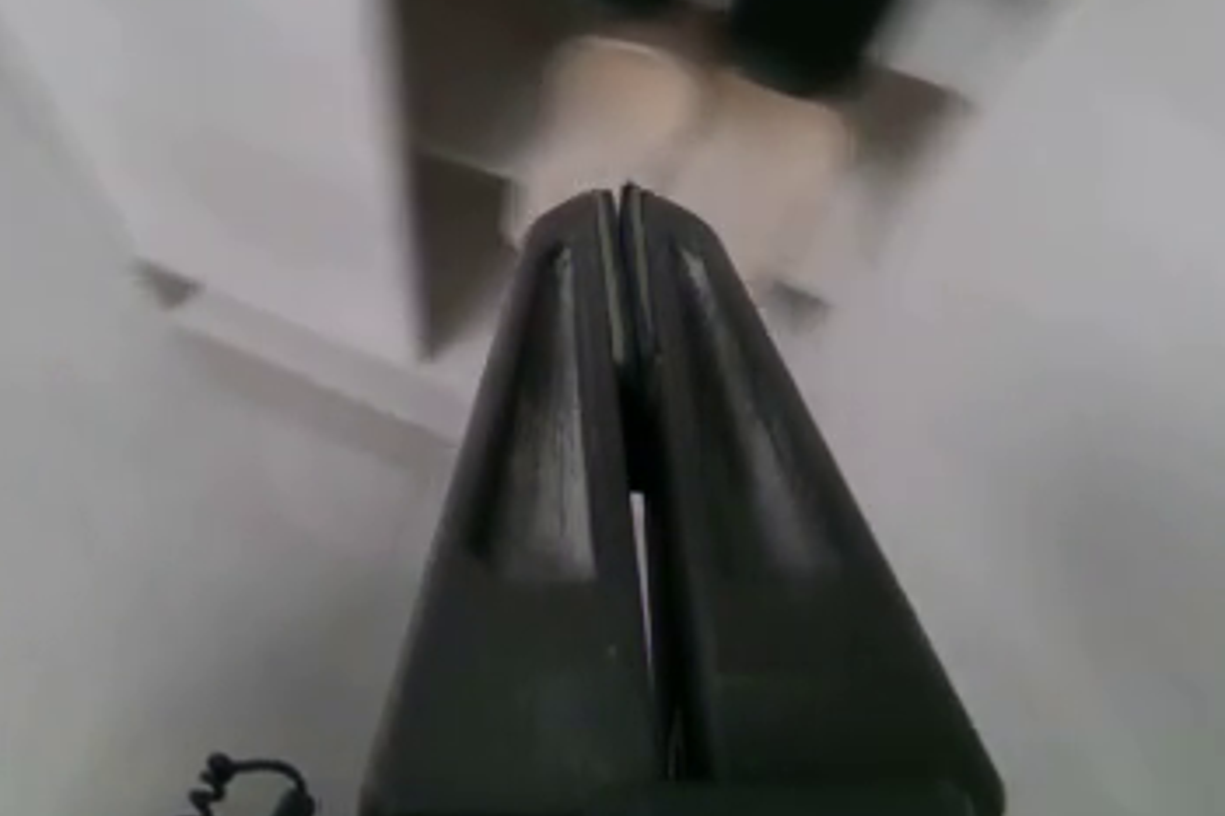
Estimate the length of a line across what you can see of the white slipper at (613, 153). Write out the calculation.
Physical span: about 9.1 cm
Endpoints: (539, 130), (669, 171)
Apparent span = sqrt((669 - 539)^2 + (171 - 130)^2) = 136 px
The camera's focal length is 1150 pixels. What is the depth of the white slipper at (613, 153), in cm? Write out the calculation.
Distance = focal length * physical span / apparent span = 1150 * 9.1 / 136 = 76.9 cm
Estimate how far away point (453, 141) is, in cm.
75.7
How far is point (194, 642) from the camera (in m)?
1.033
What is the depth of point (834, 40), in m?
0.536
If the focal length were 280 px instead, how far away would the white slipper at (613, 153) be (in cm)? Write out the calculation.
Distance = focal length * physical span / apparent span = 280 * 9.1 / 136 = 18.7 cm
